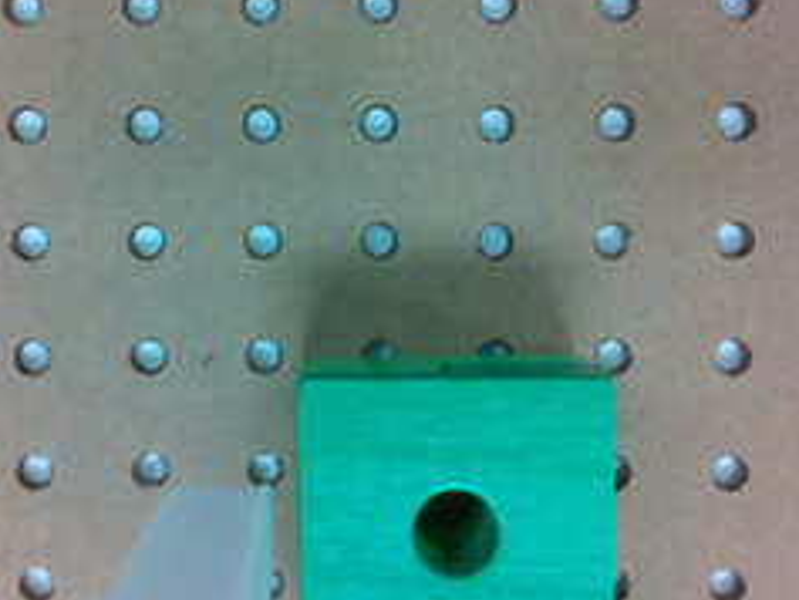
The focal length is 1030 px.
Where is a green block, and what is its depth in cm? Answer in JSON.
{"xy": [456, 520], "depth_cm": 21.6}
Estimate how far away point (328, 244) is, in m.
0.224
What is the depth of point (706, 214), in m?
0.222
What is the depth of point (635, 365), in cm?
22.4
